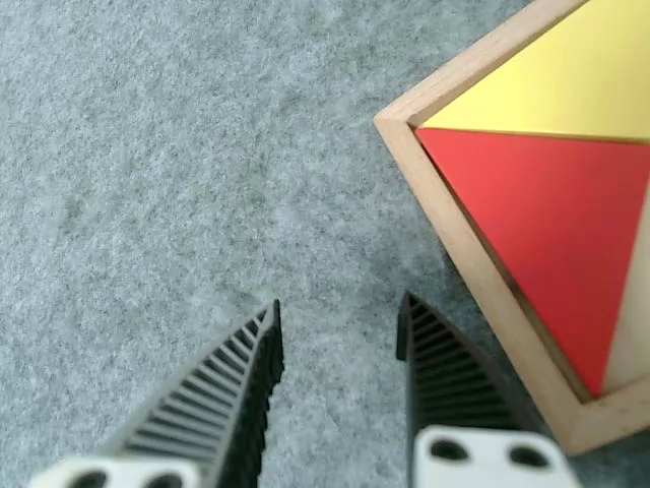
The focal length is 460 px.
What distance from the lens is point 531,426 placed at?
8.3cm

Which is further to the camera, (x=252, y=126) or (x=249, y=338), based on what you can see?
(x=252, y=126)

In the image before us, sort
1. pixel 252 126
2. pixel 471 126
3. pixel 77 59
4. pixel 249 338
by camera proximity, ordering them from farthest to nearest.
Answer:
pixel 77 59, pixel 252 126, pixel 471 126, pixel 249 338

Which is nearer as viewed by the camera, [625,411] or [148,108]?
[625,411]

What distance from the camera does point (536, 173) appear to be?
0.14m

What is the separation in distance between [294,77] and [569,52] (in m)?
0.11

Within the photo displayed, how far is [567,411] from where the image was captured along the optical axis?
124 millimetres

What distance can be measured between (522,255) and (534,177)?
0.02 m

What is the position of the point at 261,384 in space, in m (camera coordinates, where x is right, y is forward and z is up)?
(-0.015, 0.105, -0.031)

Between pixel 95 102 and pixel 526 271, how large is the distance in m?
0.24

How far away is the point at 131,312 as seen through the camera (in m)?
0.22

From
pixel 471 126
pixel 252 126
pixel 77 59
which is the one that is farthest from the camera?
pixel 77 59

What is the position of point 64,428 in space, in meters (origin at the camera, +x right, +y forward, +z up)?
(-0.126, 0.221, -0.087)

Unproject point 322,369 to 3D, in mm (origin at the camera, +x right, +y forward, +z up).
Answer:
(-1, 170, -45)

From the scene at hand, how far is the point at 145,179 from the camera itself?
23.1 cm

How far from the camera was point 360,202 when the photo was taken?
177 mm

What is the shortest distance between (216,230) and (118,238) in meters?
0.06

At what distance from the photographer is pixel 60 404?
0.740 feet

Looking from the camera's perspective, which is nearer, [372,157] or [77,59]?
[372,157]

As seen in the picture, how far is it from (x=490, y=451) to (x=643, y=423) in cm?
6.5

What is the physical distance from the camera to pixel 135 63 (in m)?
0.25

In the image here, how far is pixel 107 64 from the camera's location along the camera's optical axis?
26.4 centimetres
